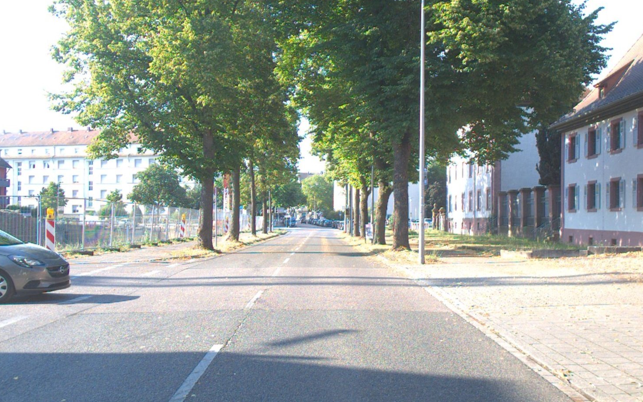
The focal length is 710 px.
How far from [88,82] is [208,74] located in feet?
35.7

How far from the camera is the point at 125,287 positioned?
1534cm

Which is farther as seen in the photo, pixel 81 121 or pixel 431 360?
pixel 81 121

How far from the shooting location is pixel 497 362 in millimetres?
7055

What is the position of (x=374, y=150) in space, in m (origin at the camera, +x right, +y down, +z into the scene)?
(2.80, -2.50, 37.35)

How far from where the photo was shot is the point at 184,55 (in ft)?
81.2

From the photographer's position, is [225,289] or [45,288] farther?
[225,289]

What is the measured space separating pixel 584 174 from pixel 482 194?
26.1m

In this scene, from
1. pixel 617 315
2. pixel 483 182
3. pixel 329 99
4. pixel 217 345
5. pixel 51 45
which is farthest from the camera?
pixel 483 182

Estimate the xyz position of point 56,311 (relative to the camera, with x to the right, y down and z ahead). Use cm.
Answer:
(-417, 166, 1120)

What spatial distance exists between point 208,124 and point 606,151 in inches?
855

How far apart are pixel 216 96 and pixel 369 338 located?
74.5 feet

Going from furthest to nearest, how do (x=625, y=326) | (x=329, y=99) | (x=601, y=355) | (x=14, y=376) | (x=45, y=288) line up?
1. (x=329, y=99)
2. (x=45, y=288)
3. (x=625, y=326)
4. (x=601, y=355)
5. (x=14, y=376)

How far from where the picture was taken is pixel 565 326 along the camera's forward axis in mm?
9141

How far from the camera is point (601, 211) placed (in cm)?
3897

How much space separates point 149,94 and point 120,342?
22.7 m

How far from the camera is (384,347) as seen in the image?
7890 mm

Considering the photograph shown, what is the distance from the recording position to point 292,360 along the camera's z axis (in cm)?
713

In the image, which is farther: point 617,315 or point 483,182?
point 483,182

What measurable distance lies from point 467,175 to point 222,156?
1795 inches

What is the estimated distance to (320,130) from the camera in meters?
46.2

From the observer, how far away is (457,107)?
28.5 meters

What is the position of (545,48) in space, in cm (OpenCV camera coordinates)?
(729, -475, 2307)
